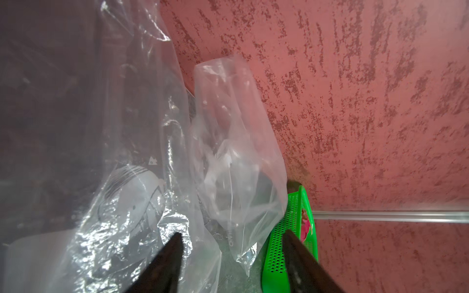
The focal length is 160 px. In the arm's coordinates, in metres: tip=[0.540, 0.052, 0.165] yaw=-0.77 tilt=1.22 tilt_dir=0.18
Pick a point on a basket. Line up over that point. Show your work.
Basket: at (274, 273)
Spot straight below the gripper: (108, 231)
Gap right in the image: about 0.377 m
Gap up in the image: about -0.102 m
Image right, in the arm's axes = (cos(yaw), sin(yaw)) = (cos(-0.77), sin(-0.77)) = (0.718, -0.696)
Image up, in the arm's axes = (-sin(yaw), cos(yaw)) = (0.696, 0.718)
Move = gap right * image right + gap up * image up = 0.377 * (0.718, -0.696) + (-0.102) * (0.696, 0.718) = (0.200, -0.336) m
Goal = tip + move = (0.540, 0.052) + (0.200, -0.336) = (0.740, -0.284) m
Length of the move = sqrt(0.200^2 + (-0.336)^2) = 0.391 m
Lined up before the move (within 0.02 m)? 0.391 >= 0.02, so no
